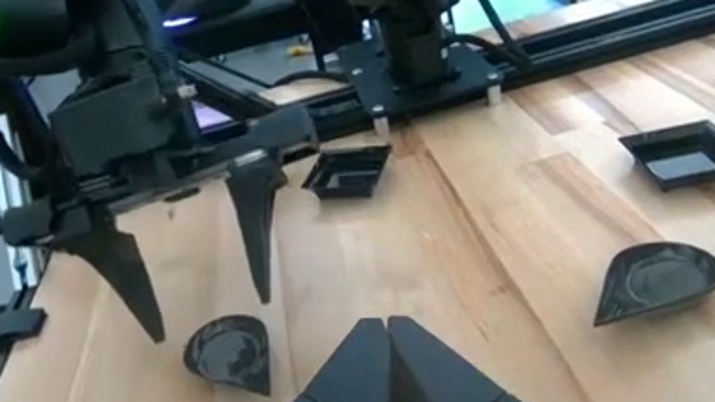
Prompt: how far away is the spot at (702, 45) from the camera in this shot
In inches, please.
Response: about 22.6 in

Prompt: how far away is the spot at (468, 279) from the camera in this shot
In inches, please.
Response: about 14.5 in

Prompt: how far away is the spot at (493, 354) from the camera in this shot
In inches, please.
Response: about 12.3 in

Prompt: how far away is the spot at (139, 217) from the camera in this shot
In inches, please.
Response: about 20.5 in

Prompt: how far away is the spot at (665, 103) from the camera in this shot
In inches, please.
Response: about 19.7 in

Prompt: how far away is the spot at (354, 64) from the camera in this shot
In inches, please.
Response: about 25.6 in

